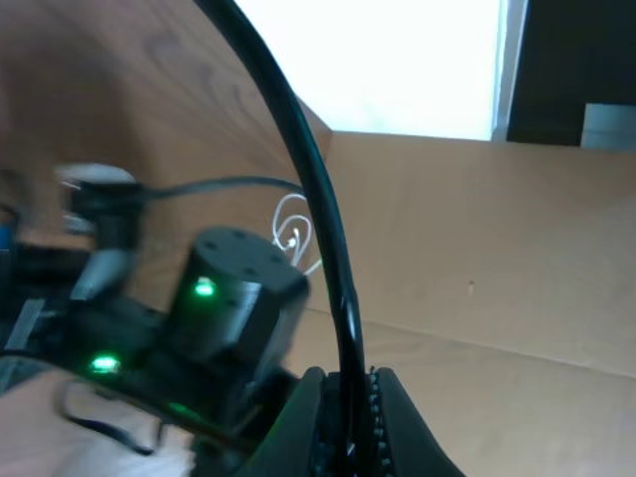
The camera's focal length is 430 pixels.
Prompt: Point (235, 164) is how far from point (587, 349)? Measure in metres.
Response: 0.700

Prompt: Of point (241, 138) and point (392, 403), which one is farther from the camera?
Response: point (241, 138)

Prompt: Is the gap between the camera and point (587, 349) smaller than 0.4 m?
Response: No.

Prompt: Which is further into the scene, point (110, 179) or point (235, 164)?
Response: point (235, 164)

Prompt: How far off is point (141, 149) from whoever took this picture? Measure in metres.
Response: 0.496

